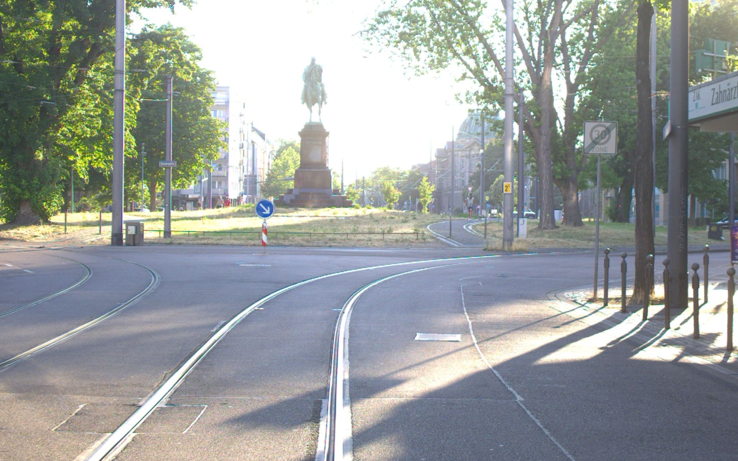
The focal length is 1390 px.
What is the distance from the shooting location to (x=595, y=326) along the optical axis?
19.5 m

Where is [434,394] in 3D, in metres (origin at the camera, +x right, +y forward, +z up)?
(0.55, 11.62, -1.37)

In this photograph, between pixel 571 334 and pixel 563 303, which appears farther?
pixel 563 303

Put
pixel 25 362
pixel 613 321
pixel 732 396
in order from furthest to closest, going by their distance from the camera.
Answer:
pixel 613 321, pixel 25 362, pixel 732 396

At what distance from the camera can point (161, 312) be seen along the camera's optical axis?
20.0 metres

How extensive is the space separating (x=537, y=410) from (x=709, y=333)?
7045mm

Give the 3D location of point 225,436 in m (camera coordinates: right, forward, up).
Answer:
(-0.98, 9.46, -1.39)

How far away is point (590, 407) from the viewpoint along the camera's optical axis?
11063 millimetres

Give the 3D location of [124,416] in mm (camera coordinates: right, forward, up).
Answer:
(-1804, 10249, -1365)

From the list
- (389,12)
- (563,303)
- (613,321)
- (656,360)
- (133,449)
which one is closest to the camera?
(133,449)

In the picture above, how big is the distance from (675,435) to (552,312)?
39.4 ft

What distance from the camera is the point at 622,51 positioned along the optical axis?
222 ft

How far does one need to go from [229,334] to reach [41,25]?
4982 centimetres

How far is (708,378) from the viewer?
43.6ft

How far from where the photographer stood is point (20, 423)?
9842 millimetres

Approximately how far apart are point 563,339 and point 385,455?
28.1 feet

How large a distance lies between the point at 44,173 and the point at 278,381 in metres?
53.3

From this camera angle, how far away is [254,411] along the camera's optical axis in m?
10.7

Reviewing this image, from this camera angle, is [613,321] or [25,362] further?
[613,321]

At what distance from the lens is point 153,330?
55.7 feet

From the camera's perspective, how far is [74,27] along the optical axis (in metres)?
63.1

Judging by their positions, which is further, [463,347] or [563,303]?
[563,303]

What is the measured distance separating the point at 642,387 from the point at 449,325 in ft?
21.1
